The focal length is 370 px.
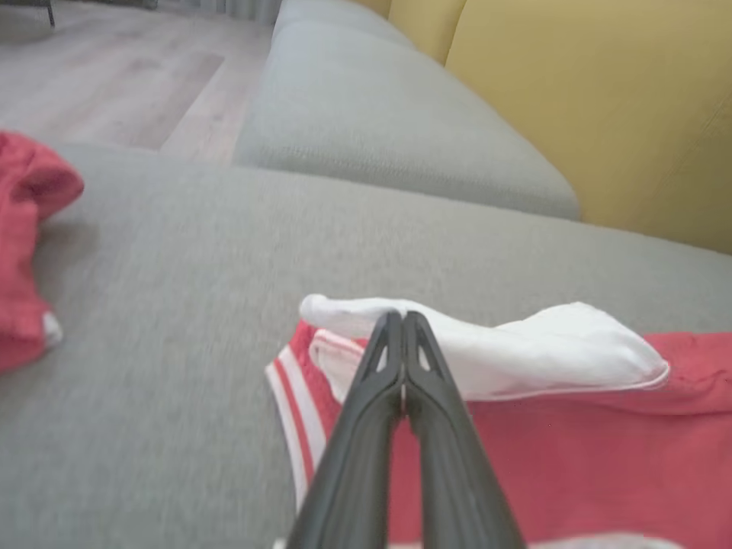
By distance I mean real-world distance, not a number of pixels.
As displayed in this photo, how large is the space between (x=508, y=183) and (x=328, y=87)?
1.130ft

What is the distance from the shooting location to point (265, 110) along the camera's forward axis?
564mm

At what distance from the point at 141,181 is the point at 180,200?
0.037 m

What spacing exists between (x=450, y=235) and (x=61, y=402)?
259 millimetres

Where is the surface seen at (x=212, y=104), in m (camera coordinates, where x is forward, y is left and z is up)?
(1.467, 0.572, 0.637)

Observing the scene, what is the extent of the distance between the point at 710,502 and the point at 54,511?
0.884 ft

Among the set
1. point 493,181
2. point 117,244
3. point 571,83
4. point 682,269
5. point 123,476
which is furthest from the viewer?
point 571,83

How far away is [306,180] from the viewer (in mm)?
340

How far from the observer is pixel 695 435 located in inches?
7.02

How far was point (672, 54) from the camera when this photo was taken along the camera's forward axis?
52.4 cm

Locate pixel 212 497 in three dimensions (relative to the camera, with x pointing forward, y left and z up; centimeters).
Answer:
(13.0, 5.4, -7.8)

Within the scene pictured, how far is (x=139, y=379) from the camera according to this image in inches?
6.26

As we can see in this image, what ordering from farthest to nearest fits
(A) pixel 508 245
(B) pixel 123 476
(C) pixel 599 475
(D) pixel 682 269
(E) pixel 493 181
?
(E) pixel 493 181 → (D) pixel 682 269 → (A) pixel 508 245 → (C) pixel 599 475 → (B) pixel 123 476

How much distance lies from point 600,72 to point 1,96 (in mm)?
1595

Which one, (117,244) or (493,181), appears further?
(493,181)

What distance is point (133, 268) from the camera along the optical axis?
0.209 m

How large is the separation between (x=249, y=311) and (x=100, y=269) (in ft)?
0.267

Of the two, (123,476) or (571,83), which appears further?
(571,83)

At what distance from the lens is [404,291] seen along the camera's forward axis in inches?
9.14

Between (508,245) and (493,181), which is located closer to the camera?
(508,245)

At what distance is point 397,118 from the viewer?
591mm

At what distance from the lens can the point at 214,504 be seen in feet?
0.422

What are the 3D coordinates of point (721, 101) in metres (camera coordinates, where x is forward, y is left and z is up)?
(0.465, -0.493, 0.243)
